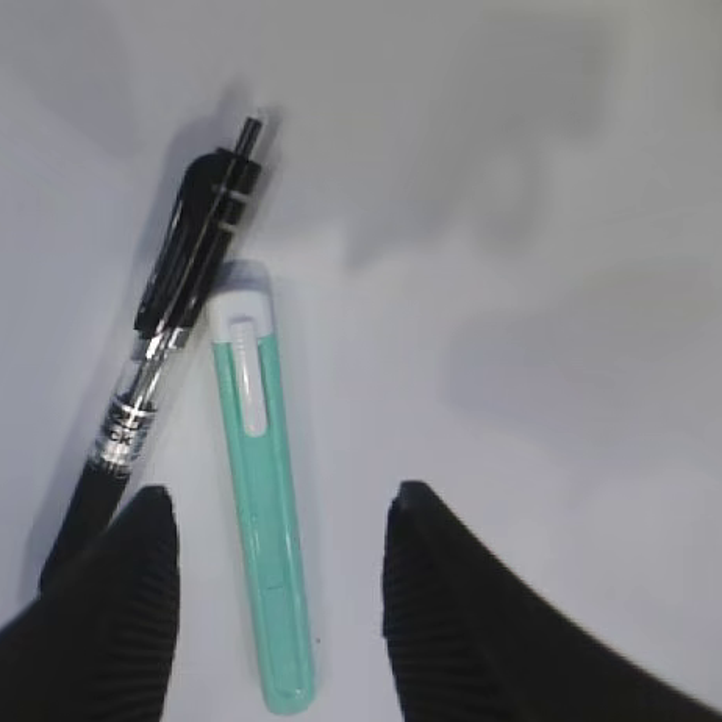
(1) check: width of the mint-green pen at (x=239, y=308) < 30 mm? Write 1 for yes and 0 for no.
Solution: 1
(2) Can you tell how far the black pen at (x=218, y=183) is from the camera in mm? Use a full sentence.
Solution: The scene depth at the black pen at (x=218, y=183) is 176 mm.
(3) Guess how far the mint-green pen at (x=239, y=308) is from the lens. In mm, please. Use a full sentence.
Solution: The mint-green pen at (x=239, y=308) appears at a camera distance of 182 mm.
